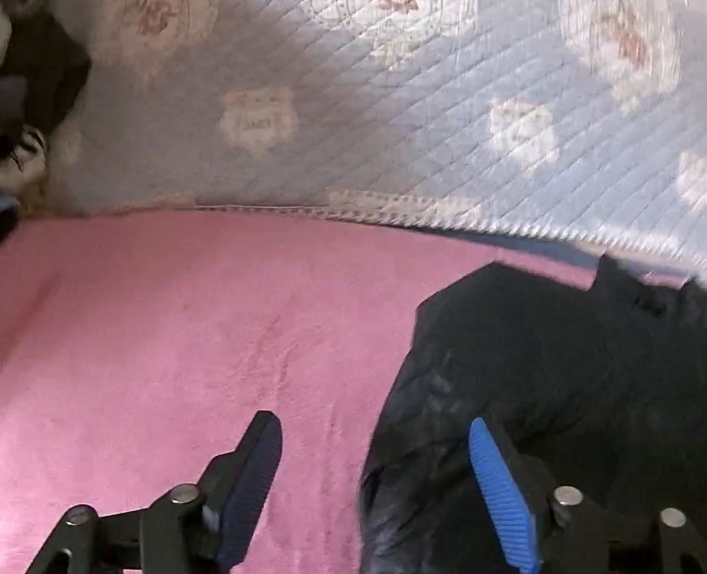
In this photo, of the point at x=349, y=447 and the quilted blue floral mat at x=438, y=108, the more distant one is the quilted blue floral mat at x=438, y=108.
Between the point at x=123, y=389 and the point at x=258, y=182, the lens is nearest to the point at x=123, y=389.
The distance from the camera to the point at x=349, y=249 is 32.6 centimetres.
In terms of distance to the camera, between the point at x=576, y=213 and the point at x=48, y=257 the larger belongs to the point at x=576, y=213.
